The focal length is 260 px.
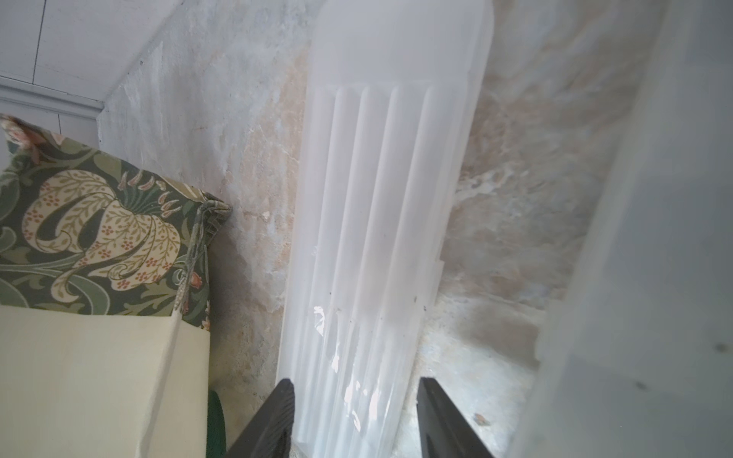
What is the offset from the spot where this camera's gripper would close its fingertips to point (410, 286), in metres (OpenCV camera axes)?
(0.024, -0.030, 0.025)

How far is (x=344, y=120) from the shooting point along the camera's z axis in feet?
0.44

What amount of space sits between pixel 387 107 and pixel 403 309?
8.9cm

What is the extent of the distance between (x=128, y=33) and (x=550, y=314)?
0.41 meters

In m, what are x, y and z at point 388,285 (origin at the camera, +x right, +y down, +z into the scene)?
(0.016, 0.021, 0.127)

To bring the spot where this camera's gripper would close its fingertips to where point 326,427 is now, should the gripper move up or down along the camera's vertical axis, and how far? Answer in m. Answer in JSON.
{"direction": "down", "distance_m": 0.062}

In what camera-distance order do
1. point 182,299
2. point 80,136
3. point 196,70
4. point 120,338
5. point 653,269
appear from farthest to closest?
1. point 80,136
2. point 196,70
3. point 182,299
4. point 120,338
5. point 653,269

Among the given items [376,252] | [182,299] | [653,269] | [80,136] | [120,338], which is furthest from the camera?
[80,136]

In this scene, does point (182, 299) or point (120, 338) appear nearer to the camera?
point (120, 338)

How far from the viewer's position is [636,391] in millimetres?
76

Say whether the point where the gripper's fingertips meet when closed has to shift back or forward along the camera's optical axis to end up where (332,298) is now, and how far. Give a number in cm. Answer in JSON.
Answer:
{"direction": "forward", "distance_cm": 5.7}

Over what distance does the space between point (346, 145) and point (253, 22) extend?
12.4cm

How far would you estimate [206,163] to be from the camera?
237 millimetres

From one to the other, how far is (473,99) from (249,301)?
0.654 ft

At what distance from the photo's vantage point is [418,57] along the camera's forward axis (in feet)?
0.35

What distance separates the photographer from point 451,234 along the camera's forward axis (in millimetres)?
106

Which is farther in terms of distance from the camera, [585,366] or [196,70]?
[196,70]

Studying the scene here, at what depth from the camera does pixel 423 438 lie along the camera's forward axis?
0.09 metres

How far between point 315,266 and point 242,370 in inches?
5.33

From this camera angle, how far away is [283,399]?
8.1cm

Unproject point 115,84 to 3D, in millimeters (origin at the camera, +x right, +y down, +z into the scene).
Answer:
(-332, -199, 353)

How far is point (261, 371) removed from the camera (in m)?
0.21

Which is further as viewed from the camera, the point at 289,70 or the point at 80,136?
the point at 80,136

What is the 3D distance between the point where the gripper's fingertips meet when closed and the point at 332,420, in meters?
0.09

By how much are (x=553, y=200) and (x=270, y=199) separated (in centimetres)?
16.1

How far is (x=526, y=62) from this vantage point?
0.09 m

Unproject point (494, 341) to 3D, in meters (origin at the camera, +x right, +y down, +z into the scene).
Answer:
(0.053, 0.037, 0.099)
